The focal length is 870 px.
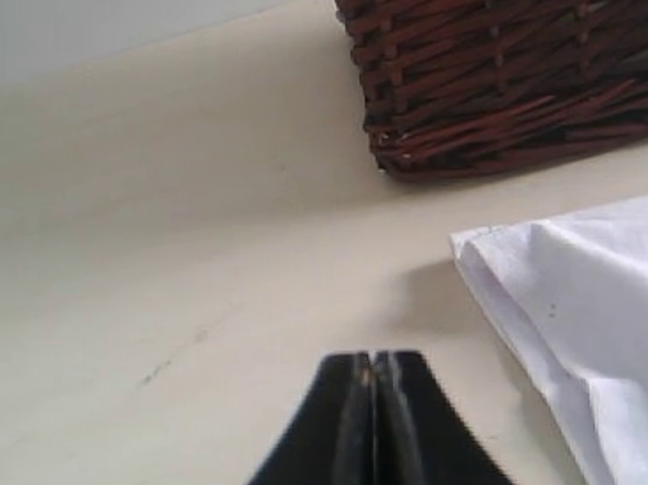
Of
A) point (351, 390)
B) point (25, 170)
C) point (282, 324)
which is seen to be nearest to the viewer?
point (351, 390)

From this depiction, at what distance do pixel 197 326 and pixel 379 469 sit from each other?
308mm

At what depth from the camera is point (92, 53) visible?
0.659 meters

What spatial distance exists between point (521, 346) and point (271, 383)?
102mm

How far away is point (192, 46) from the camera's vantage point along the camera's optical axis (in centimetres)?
64.7

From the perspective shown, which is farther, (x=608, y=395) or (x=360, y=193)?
(x=360, y=193)

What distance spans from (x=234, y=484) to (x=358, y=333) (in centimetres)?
8.2

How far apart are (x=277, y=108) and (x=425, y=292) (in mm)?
207

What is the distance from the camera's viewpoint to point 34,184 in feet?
1.754

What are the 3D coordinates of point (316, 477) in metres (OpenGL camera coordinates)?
(-0.001, -0.022, -0.085)

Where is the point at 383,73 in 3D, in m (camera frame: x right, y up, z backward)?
(0.028, 0.080, -0.405)

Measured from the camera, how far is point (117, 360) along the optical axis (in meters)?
0.395

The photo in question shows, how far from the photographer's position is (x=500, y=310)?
1.197 ft

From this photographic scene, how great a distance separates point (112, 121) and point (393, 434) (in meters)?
0.518

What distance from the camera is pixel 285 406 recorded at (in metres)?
0.352

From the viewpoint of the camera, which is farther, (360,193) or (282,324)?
(360,193)

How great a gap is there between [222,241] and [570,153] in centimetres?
18.2

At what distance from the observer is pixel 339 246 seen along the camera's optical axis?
1.387ft

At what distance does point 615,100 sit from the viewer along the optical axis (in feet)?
1.371

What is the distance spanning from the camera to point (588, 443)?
30.7 cm

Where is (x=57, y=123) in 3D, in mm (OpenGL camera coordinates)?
(-179, 81, -594)

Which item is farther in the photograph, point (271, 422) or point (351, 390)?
point (271, 422)

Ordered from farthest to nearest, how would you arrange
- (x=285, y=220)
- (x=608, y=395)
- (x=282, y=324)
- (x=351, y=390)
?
(x=285, y=220) > (x=282, y=324) > (x=608, y=395) > (x=351, y=390)
